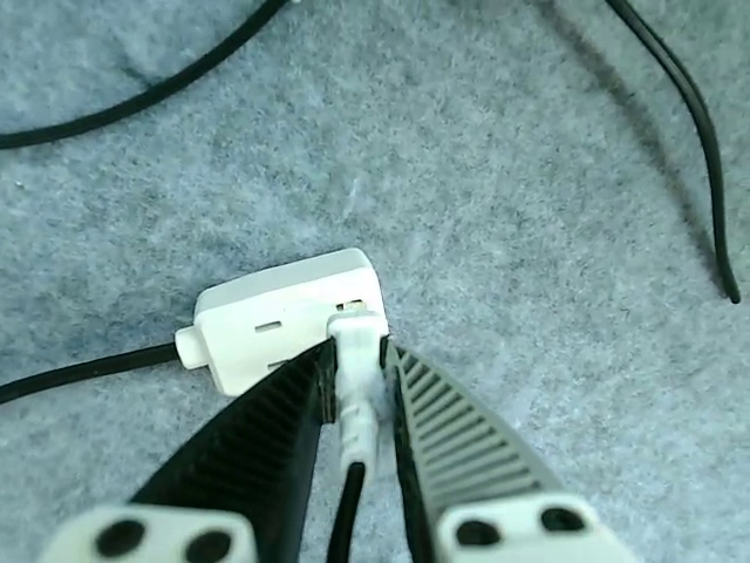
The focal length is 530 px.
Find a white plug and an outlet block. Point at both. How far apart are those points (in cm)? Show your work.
White plug: pixel (356, 392), depth ~ 12.2 cm
Outlet block: pixel (275, 317), depth ~ 13.9 cm
Difference in the image plane ~ 2.7 cm
Depth difference = 13.9 - 12.2 = 1.7 cm
Total distance = sqrt(difference in the image plane**2 + depth difference**2) = sqrt(2.7**2 + 1.7**2) = 3.2 cm
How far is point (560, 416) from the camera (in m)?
0.188
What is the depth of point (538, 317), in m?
0.172
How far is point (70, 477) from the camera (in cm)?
16.4
